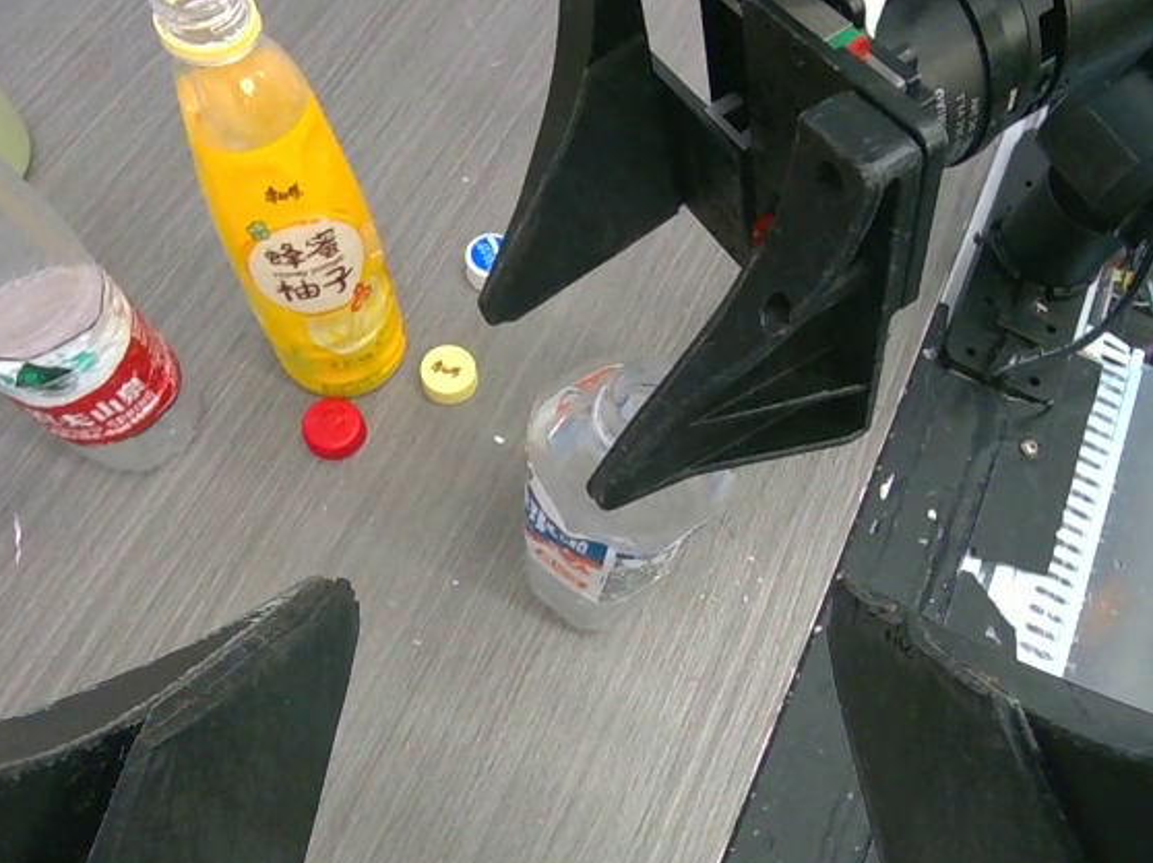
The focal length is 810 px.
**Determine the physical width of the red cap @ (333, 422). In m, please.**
about 0.032 m

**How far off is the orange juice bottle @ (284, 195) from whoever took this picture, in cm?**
about 29.6 cm

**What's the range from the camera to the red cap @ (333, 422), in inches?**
about 16.3 in

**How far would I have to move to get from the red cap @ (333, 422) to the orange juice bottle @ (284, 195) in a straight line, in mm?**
about 140 mm

